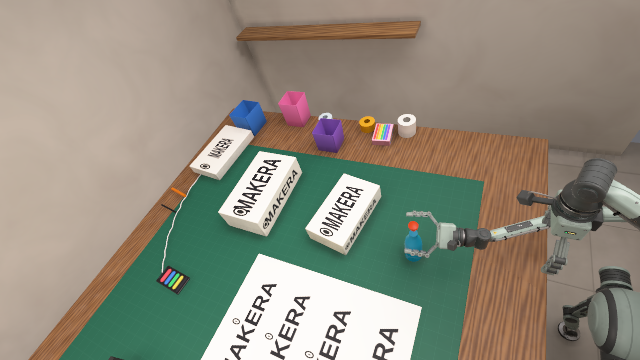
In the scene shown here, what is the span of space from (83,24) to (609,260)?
3.110 meters

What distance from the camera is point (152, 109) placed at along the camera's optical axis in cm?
200.8

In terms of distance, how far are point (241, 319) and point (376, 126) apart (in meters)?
1.204

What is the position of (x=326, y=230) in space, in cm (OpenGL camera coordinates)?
(2.9, -22.2, -137.5)

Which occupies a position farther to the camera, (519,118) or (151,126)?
(519,118)

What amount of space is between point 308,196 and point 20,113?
4.527 feet

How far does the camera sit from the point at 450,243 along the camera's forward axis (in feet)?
3.227

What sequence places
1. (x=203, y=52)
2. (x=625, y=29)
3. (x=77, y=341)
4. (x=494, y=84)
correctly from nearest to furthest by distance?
(x=77, y=341) → (x=625, y=29) → (x=494, y=84) → (x=203, y=52)

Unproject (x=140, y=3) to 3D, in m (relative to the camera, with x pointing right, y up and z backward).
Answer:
(-1.047, 1.029, -1.826)

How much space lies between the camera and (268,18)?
2.405 metres

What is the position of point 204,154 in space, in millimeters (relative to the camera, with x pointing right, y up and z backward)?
(-718, 159, -1947)

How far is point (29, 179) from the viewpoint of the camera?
150.2 cm

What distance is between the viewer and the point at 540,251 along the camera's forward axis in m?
1.207

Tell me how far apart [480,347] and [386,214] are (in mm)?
616

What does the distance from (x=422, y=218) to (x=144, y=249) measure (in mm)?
1429

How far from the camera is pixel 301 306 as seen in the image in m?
1.279

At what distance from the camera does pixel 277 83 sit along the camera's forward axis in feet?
9.557

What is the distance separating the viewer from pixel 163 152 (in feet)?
7.000

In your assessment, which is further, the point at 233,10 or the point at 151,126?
the point at 233,10

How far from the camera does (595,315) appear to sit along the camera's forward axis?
1110mm

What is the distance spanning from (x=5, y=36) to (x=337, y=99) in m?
2.079

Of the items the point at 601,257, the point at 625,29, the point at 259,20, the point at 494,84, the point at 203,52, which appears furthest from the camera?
the point at 259,20

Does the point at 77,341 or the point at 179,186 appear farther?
the point at 179,186
